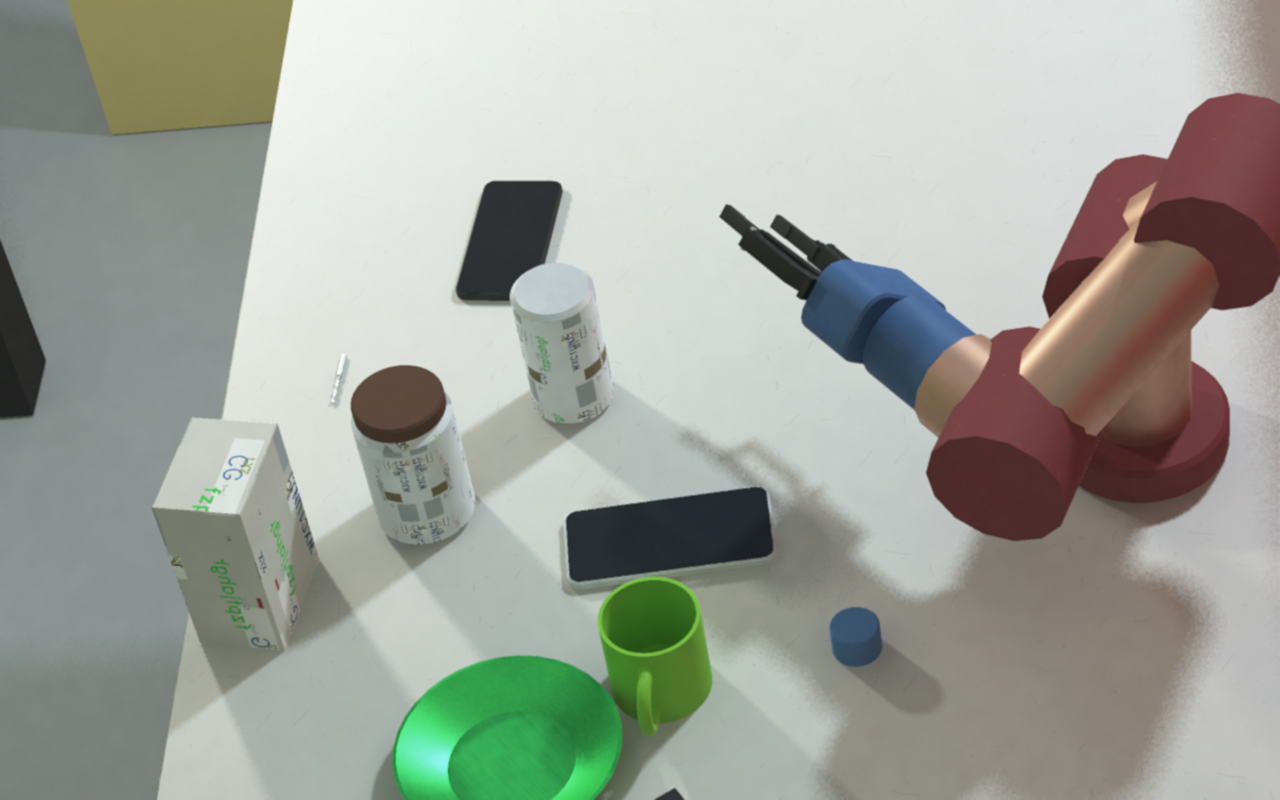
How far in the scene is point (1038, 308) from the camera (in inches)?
97.78

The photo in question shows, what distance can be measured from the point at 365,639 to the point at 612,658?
226mm

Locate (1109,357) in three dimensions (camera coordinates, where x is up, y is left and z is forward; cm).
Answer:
(2.9, -32.5, 213.9)

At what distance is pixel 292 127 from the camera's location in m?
2.77

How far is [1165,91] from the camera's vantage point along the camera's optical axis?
264.8 cm

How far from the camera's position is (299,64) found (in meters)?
2.83

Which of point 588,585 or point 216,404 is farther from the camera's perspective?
point 216,404

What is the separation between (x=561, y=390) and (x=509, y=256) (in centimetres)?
20.9

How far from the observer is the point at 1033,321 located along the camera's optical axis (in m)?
2.47

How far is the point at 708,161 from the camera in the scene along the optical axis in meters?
2.66

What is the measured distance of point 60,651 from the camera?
11.549 feet

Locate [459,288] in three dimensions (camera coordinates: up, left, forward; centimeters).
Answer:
(9.3, 15.1, 257.8)

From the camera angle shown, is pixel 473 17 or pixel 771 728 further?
pixel 473 17

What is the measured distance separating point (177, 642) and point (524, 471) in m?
1.18

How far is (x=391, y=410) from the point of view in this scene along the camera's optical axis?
2.31 metres

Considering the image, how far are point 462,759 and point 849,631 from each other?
0.29 m

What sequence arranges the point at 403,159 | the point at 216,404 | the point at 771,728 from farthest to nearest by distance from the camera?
the point at 216,404 > the point at 403,159 > the point at 771,728
